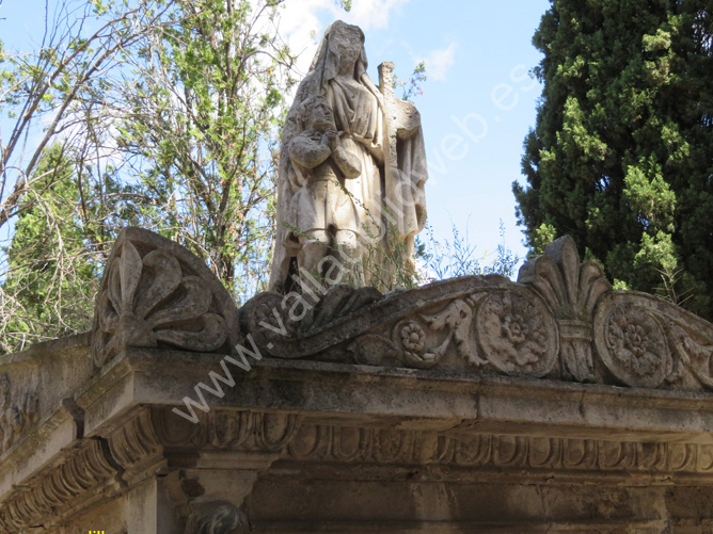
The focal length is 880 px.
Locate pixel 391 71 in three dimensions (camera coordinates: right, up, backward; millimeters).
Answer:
(249, 1405, -6295)

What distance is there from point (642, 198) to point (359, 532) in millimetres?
9539

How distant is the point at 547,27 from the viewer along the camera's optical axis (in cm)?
1415

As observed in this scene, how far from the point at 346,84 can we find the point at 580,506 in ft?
11.2

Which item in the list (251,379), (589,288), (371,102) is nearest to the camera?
(251,379)

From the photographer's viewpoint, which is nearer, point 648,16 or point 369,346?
point 369,346

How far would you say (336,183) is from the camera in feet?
17.7

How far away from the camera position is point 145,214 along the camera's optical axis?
13.2 m

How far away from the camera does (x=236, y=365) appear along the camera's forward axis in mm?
2761

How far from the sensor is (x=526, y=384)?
10.5 ft

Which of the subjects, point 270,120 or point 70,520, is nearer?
point 70,520

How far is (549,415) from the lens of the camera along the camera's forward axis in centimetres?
324

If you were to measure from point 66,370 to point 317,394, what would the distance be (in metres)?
1.32

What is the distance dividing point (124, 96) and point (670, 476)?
10957 mm

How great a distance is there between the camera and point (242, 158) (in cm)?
1373

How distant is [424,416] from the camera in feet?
9.89

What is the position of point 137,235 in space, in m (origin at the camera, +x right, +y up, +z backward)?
(-0.72, 0.10, -2.86)

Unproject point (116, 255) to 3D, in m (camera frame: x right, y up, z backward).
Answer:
(-0.81, 0.04, -2.96)

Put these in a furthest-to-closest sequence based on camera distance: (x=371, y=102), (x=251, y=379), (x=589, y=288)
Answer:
(x=371, y=102) > (x=589, y=288) > (x=251, y=379)

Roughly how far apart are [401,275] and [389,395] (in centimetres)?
137

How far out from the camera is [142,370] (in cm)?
264

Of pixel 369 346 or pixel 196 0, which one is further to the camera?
pixel 196 0

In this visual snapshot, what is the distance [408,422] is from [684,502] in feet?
5.55
